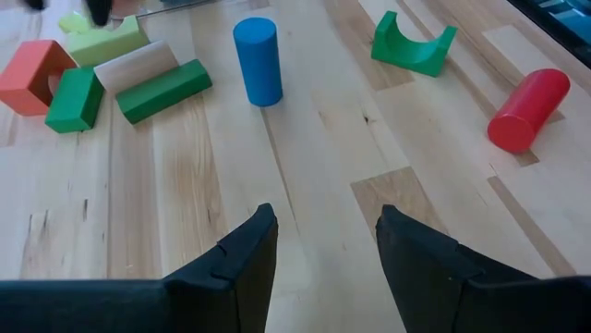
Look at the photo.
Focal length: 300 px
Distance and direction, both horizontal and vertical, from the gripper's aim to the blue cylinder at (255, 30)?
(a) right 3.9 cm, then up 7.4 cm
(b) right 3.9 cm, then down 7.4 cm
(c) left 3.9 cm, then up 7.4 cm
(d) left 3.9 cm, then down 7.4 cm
c
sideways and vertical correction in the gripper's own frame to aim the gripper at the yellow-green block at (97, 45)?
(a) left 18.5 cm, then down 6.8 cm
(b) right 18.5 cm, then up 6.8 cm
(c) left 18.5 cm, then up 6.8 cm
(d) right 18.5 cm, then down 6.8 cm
c
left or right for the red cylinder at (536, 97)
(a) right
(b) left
a
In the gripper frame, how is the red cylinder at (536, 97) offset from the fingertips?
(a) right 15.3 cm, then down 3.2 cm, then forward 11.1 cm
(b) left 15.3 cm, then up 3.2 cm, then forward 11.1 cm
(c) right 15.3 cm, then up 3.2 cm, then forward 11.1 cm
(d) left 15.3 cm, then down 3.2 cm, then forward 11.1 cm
c
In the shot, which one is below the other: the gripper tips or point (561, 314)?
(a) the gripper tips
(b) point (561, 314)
b
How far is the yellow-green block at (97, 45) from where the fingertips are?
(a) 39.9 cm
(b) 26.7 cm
b
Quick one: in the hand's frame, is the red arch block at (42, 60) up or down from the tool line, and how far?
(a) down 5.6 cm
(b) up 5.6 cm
b
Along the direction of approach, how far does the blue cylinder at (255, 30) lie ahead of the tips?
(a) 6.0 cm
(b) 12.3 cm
b
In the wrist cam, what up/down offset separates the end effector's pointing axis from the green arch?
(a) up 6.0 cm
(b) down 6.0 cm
a
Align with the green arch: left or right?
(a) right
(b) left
a
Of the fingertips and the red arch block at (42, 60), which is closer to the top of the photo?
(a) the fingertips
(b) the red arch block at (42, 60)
b
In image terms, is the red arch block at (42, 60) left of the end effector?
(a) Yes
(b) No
a
